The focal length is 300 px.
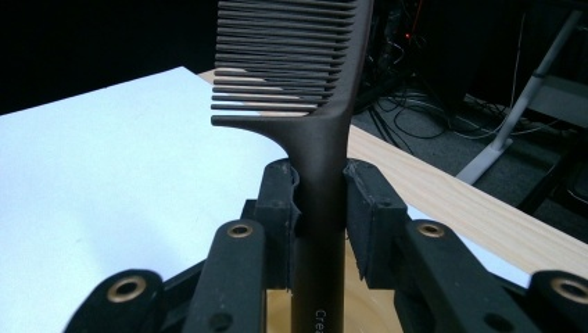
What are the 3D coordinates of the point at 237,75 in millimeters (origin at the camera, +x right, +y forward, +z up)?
(-18, 97, 29)

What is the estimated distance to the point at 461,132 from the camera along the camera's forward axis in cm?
157.8

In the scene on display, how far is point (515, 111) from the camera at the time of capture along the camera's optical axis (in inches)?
50.58

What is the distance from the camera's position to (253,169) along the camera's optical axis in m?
0.306

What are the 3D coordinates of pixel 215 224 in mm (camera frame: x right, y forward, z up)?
(-65, 252, -49)

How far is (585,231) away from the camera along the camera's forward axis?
111.8 centimetres

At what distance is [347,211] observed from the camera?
0.098 metres

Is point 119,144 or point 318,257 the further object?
point 119,144

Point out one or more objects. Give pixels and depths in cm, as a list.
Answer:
- comb [305,104]: 9.7 cm

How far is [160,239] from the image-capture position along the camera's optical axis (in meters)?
0.239

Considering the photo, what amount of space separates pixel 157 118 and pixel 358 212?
1.154 feet

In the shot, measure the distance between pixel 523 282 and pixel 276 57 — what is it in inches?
9.53

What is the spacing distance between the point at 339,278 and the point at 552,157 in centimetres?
181.2

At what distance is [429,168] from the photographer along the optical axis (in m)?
0.345

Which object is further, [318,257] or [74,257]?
[74,257]

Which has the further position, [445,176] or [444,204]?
[445,176]

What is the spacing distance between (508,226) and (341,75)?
28.0 cm

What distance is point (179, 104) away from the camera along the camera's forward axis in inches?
15.79
